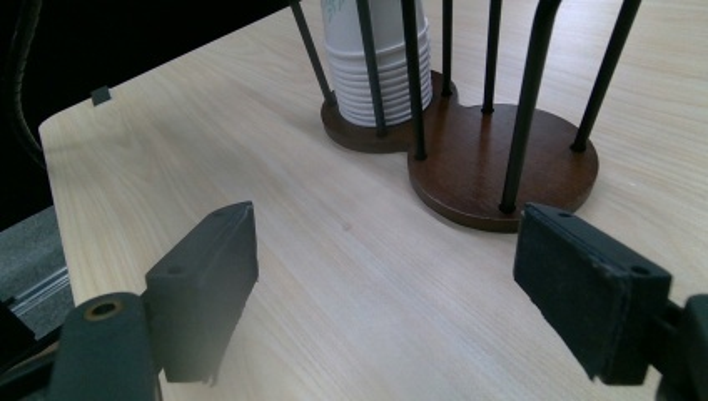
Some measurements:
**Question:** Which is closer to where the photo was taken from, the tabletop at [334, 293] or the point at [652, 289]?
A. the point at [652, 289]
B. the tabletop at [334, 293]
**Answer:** A. the point at [652, 289]

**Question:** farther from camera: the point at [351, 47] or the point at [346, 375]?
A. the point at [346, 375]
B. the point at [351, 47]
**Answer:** B. the point at [351, 47]

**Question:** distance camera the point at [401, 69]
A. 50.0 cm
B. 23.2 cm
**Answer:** B. 23.2 cm

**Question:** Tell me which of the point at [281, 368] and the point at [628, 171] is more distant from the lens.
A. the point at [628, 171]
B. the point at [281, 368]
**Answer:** A. the point at [628, 171]

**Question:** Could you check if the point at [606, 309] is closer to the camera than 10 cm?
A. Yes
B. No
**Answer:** A. Yes

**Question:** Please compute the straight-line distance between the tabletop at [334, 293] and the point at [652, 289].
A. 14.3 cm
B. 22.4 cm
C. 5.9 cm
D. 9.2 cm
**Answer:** A. 14.3 cm

